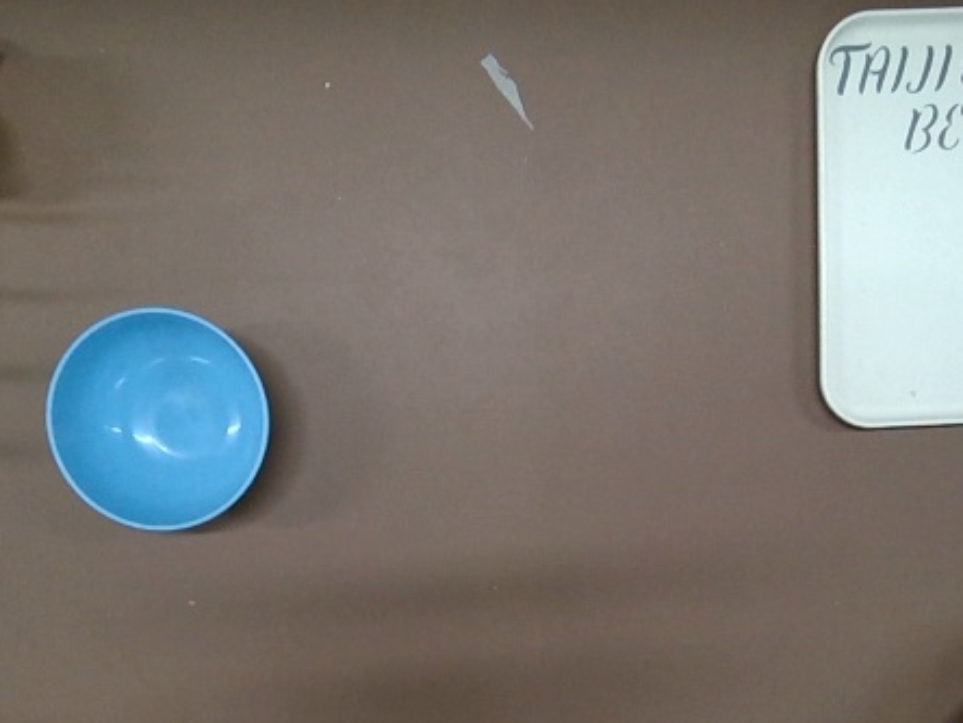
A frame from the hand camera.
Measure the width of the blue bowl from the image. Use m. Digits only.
0.131
